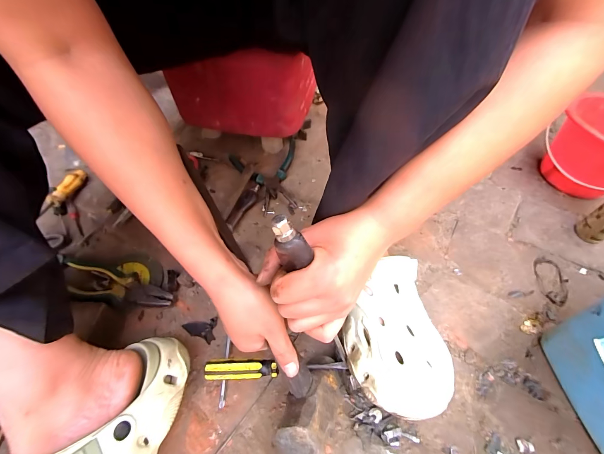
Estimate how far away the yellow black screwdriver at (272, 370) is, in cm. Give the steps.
Edge pixels: (203, 369), (348, 369)
Physical size across the view ≈ 16.5 cm
Apparent size = 348 - 203 = 145 px
Focal length ≈ 290 px
Distance = focal length × physical size / apparent size = 290 × 16.5 / 145 = 33.0 cm
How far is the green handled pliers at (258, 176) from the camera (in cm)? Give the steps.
Edge pixels: (291, 136), (291, 205)
Physical size across the view ≈ 13.6 cm
Apparent size = 205 - 136 = 69 px
Distance = focal length × physical size / apparent size = 290 × 13.6 / 69 = 57.2 cm
